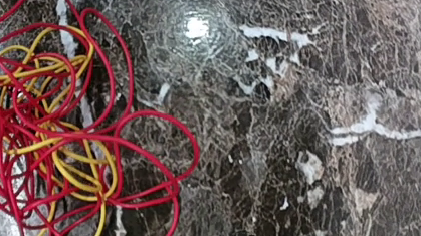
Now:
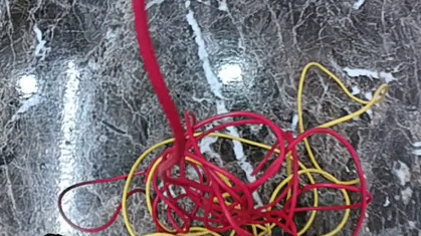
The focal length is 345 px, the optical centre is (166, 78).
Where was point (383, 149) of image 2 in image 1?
[285, 134]
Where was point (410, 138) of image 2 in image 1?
[327, 121]
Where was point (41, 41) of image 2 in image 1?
out of view
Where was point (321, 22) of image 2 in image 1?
out of view
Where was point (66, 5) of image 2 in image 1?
out of view
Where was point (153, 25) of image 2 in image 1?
out of view
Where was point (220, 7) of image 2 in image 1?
out of view
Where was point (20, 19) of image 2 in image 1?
out of view
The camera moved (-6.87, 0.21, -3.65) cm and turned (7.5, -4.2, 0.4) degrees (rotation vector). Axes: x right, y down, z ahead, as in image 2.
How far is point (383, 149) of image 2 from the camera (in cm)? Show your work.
Match in image 1: (285, 134)
Lens distortion: too large to triangulate
Depth by eye ≈ 18.8 cm
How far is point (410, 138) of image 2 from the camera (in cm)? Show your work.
Match in image 1: (327, 121)
Lens distortion: too large to triangulate
Depth by eye ≈ 18.8 cm
